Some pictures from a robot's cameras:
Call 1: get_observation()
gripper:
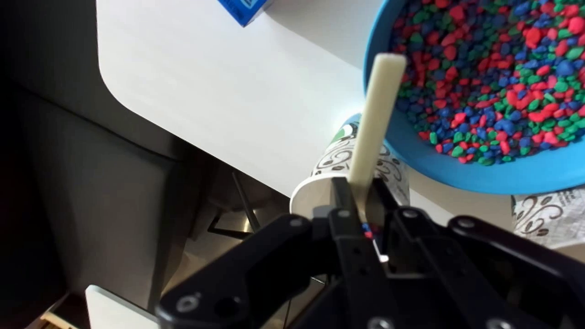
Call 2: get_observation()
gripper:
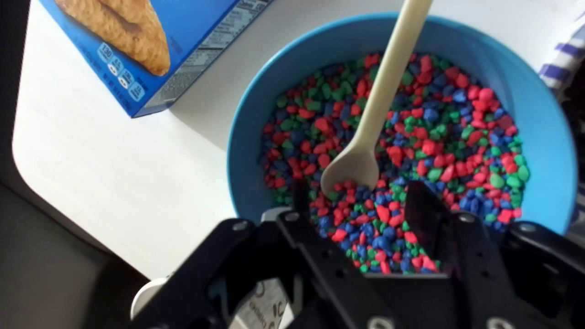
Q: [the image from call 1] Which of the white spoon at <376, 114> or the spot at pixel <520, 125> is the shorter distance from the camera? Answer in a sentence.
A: It's the white spoon at <376, 114>.
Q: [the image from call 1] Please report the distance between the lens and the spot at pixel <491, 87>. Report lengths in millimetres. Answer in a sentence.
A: The camera is 235 millimetres from the spot at pixel <491, 87>.
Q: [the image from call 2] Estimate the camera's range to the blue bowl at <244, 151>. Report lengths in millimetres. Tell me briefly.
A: Maybe 206 millimetres.
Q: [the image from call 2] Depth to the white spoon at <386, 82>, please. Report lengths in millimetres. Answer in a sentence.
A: The depth is 154 millimetres.
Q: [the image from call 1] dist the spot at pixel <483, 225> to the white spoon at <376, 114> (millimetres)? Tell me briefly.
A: ~56 millimetres
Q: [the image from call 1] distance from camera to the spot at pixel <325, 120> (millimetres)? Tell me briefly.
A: About 326 millimetres from the camera.
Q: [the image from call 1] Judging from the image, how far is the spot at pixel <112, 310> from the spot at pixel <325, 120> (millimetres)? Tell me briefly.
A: 973 millimetres
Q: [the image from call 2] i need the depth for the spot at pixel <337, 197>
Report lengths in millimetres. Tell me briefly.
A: Looks like 219 millimetres.
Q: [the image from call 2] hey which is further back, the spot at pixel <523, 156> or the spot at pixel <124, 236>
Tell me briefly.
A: Farther: the spot at pixel <124, 236>
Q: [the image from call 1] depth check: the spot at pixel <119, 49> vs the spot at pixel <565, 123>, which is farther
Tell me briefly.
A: the spot at pixel <119, 49>
